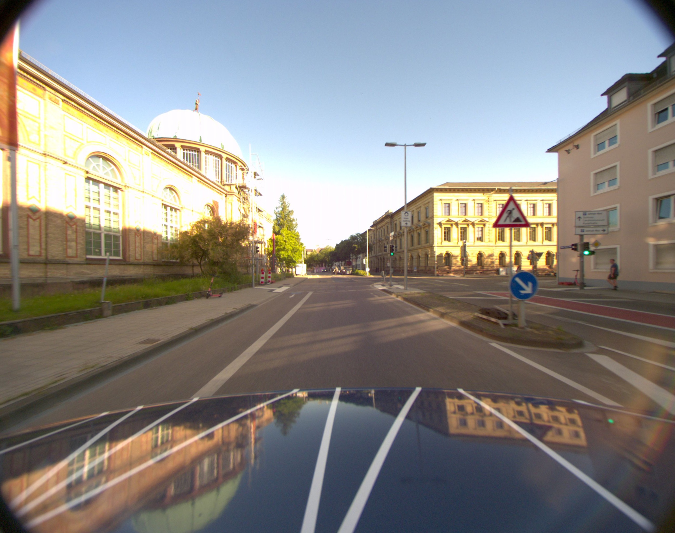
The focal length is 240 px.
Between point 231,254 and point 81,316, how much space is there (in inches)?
376

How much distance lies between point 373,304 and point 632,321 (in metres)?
7.75

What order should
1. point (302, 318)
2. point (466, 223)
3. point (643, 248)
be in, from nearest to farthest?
point (302, 318)
point (643, 248)
point (466, 223)

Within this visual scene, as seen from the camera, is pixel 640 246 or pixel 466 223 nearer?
pixel 640 246

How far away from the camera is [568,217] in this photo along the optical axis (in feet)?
61.0

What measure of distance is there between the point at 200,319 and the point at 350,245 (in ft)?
165

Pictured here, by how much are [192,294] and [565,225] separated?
26.4m

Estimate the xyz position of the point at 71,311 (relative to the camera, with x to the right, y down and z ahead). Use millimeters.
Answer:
(-7248, 1136, 6434)

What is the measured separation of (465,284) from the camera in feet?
68.1

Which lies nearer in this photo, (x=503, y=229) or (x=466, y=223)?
(x=503, y=229)

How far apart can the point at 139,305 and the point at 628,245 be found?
25.7m

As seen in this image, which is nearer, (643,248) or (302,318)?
(302,318)

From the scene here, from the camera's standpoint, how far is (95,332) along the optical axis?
6.02 meters

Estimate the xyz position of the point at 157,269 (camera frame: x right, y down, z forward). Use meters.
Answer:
(-12.57, 0.02, 16.40)

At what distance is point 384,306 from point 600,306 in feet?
29.0

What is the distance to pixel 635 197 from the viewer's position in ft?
46.6

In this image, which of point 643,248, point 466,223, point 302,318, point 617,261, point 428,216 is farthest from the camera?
point 428,216

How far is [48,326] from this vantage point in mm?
5766

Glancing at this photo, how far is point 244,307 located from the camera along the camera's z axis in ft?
32.4

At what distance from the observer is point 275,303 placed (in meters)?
12.0

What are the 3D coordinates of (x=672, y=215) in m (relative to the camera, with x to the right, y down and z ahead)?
(17.85, -2.89, 12.68)

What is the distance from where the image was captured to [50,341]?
5285 mm

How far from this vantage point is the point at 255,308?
33.6 feet
